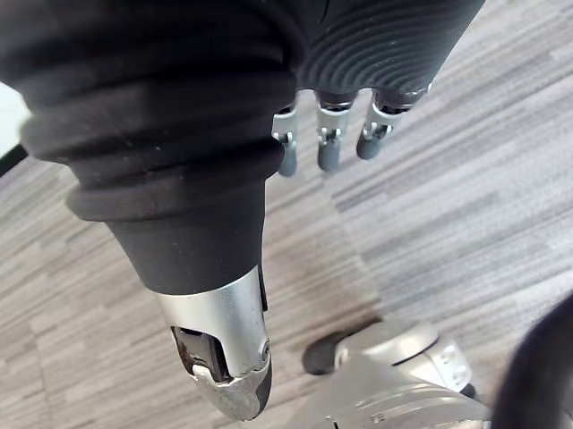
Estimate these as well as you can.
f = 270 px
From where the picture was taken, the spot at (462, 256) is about 54 centimeters away.
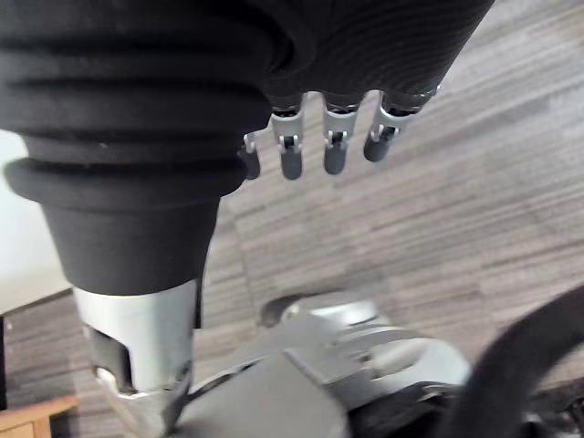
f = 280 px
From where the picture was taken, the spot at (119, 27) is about 4 centimeters away.
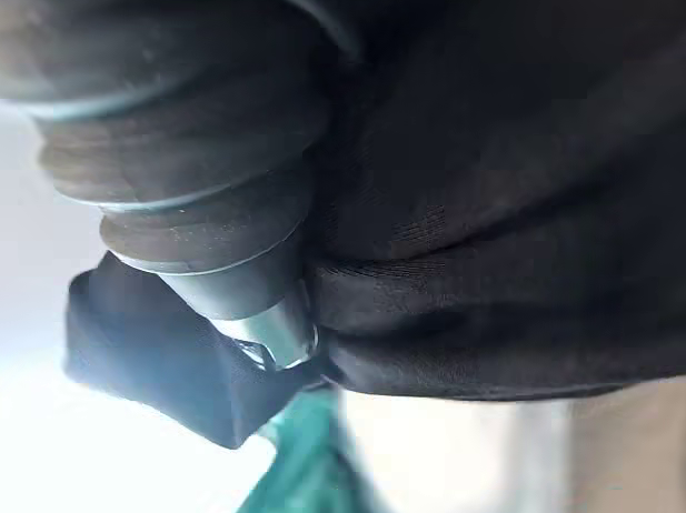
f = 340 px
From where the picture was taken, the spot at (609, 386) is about 9 centimeters away.
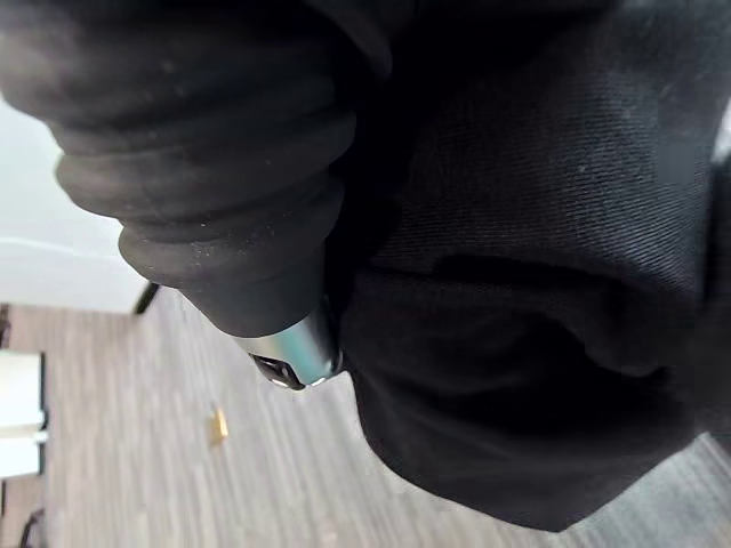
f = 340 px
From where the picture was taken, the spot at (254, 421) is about 107 centimeters away.
